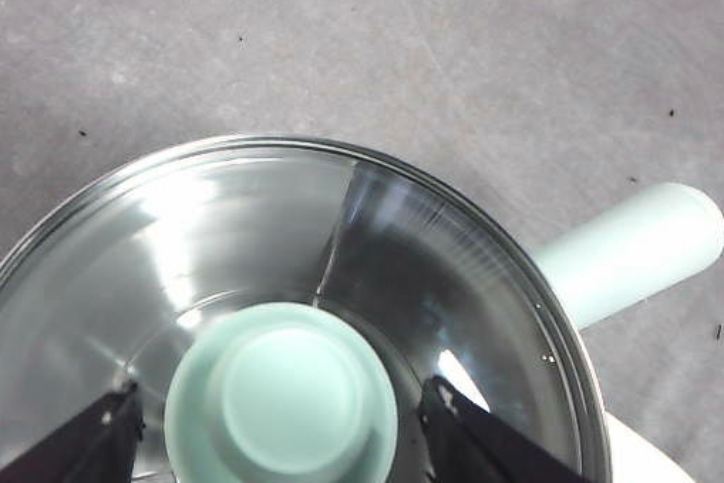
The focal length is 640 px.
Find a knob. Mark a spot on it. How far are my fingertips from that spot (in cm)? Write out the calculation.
Where the fingertips would meet: at (287, 399), depth ≈ 12.3 cm
Knob: at (280, 418), depth ≈ 11.5 cm
Forward = object depth − fingertip depth = 11.5 − 12.3 = -0.8 cm
Right of the fingertips ≈ -0.1 cm
Down from the fingertips ≈ 0.1 cm
Total distance = √(forward² + right² + down²) = √((-0.8)² + (-0.1)² + 0.1²) = 0.8 cm
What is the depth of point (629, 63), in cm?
37.7
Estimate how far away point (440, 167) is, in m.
0.347
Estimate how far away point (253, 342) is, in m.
0.119
